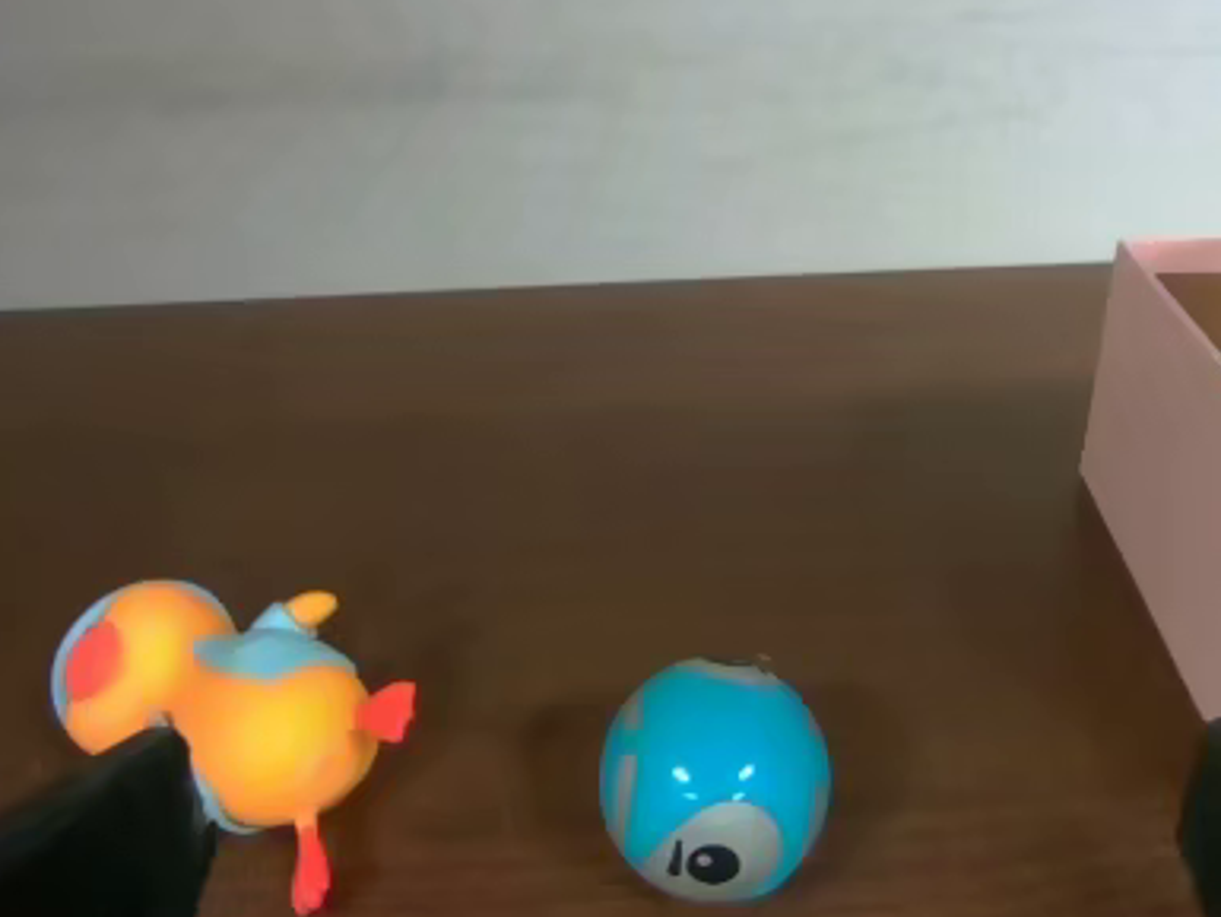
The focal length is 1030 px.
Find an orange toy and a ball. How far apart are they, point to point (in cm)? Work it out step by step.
Orange toy: pixel (261, 696), depth ~ 27.3 cm
Ball: pixel (711, 747), depth ~ 24.4 cm
Difference across the image ~ 12.0 cm
Depth difference = 27.3 - 24.4 = 2.9 cm
Straight-line distance = sqrt(difference across the image**2 + depth difference**2) = sqrt(12.0**2 + 2.9**2) = 12.3 cm
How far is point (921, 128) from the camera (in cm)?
57.8
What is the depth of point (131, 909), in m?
0.084
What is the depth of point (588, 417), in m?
0.489
